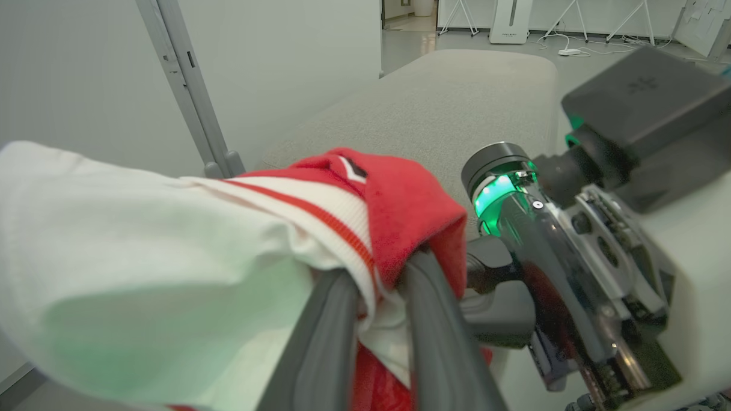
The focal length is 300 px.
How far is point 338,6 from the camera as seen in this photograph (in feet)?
3.421

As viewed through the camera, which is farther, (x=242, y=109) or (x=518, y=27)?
(x=518, y=27)

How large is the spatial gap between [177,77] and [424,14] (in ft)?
13.463

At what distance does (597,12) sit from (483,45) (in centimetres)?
103.3

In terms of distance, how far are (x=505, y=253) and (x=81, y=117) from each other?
2.357ft

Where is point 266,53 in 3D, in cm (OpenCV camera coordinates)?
(-28.6, -43.8, 82.9)

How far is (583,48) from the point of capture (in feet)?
8.292

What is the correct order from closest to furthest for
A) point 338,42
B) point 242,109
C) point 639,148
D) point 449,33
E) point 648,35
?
point 639,148
point 242,109
point 338,42
point 648,35
point 449,33

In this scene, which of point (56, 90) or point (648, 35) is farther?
point (648, 35)

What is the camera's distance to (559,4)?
261.4 centimetres

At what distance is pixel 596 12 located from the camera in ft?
8.257

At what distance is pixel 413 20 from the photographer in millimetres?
3803

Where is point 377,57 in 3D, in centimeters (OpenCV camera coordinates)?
(5.9, -71.2, 137.8)

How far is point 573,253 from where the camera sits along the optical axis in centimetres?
11.3

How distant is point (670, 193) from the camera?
67mm

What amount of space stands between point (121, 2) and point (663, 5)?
12.363ft

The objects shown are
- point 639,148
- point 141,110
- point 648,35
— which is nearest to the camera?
point 639,148

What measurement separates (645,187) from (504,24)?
3550 mm

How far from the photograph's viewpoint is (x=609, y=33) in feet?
8.388

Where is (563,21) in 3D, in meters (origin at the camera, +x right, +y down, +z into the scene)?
(1.936, -1.796, 2.680)

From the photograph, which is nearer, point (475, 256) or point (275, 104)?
point (475, 256)

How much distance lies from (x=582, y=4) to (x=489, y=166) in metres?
3.590

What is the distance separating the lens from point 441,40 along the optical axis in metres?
3.291
